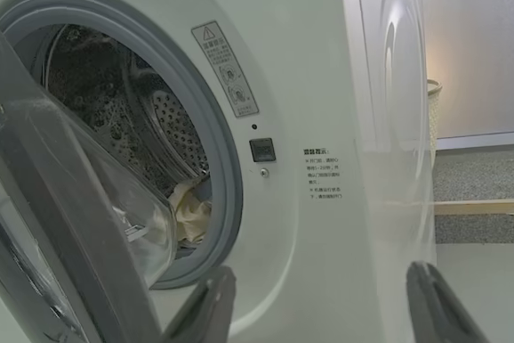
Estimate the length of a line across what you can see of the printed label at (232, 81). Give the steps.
Physical size: about 8.8 cm
Edge pixels: (203, 24), (249, 114)
Apparent size = sqrt((249 - 203)^2 + (114 - 24)^2) = 101 px
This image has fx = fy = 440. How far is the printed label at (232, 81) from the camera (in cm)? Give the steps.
Depth = focal length * physical size / apparent size = 440 * 8.8 / 101 = 38.3 cm
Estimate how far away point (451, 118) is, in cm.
136.4
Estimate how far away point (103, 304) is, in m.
0.258
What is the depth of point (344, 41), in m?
0.342
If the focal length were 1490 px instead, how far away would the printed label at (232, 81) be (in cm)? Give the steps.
Depth = focal length * physical size / apparent size = 1490 * 8.8 / 101 = 129.8 cm
